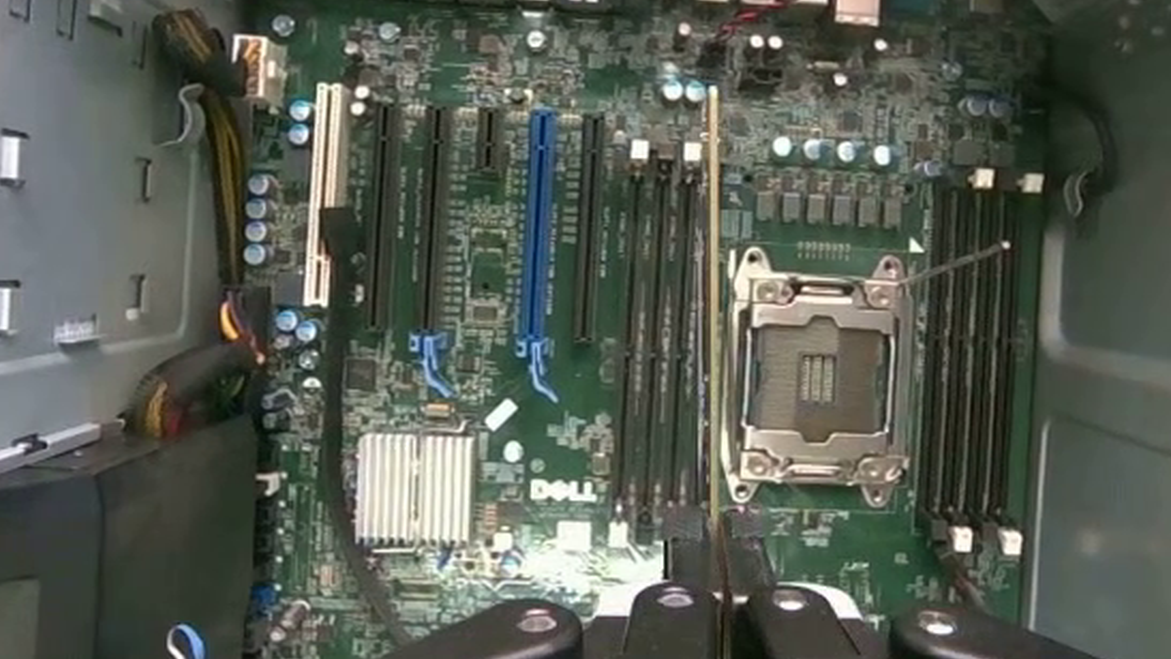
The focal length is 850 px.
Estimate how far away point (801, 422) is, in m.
0.342
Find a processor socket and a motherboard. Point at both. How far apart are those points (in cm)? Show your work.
Processor socket: at (818, 371), depth ≈ 34.3 cm
Motherboard: at (686, 264), depth ≈ 34.0 cm
Offset in the image plane ≈ 6.9 cm
Depth offset = 34.3 − 34.0 = 0.3 cm
Total distance = √(offset in the image plane² + depth offset²) = √(6.9² + 0.3²) = 6.9 cm
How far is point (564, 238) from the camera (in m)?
0.340
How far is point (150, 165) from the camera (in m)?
0.279
